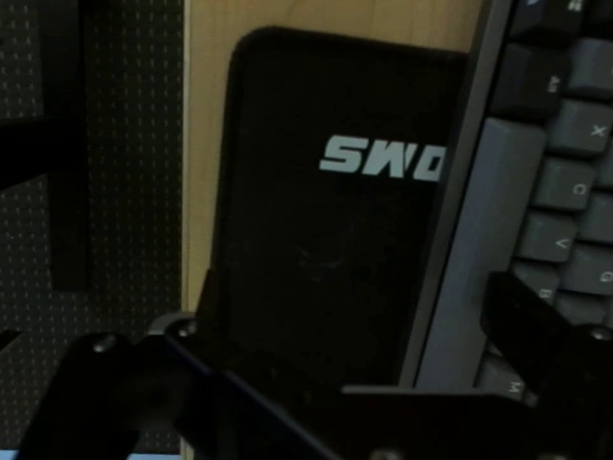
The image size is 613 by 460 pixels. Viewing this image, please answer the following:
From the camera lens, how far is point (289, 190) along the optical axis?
185 millimetres

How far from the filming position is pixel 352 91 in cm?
17.6

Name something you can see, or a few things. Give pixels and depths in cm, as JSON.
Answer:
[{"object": "space bar", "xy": [481, 250], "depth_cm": 17.1}, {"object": "dark mat", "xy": [319, 223], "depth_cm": 19.0}, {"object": "desk", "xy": [204, 128], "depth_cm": 17.8}]

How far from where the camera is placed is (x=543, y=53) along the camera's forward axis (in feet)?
0.510

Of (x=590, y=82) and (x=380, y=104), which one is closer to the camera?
(x=590, y=82)

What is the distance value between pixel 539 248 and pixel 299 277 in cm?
8.9

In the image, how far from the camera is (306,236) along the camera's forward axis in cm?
19.1

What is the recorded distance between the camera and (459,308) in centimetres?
17.8

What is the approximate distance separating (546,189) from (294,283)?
0.323ft

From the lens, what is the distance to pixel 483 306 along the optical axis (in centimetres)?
16.7

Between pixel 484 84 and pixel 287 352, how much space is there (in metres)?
0.130

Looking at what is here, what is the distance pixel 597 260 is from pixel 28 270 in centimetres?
104.5

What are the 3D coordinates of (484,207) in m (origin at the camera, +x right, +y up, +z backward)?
(0.062, 0.008, -0.167)

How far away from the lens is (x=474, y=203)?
0.169 metres

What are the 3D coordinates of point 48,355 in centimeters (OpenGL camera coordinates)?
(-58.1, -28.3, -101.6)

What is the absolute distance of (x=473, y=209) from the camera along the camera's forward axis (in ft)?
0.558

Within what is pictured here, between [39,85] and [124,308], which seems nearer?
[39,85]

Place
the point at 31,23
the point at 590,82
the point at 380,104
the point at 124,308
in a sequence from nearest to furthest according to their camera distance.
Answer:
the point at 590,82 → the point at 380,104 → the point at 31,23 → the point at 124,308
